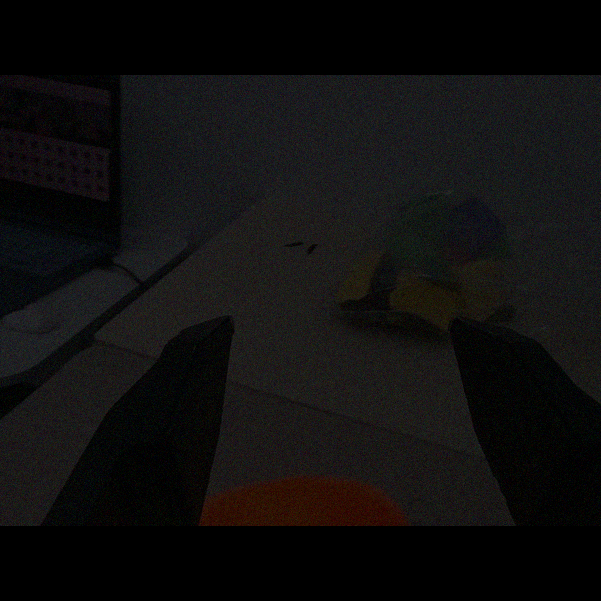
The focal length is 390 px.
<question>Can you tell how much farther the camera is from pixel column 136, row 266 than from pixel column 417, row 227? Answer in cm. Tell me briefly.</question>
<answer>Close to 17.8 cm.</answer>
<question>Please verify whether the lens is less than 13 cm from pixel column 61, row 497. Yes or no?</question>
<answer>yes</answer>
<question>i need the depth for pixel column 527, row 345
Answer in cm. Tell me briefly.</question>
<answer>About 7.7 cm from the camera.</answer>
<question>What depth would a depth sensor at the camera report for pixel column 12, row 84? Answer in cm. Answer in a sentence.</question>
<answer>It's about 54.1 cm away.</answer>
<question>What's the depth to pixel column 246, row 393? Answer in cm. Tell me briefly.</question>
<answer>Maybe 27.2 cm.</answer>
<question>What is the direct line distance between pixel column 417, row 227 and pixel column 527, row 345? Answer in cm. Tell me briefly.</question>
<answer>Best guess: 31.6 cm.</answer>
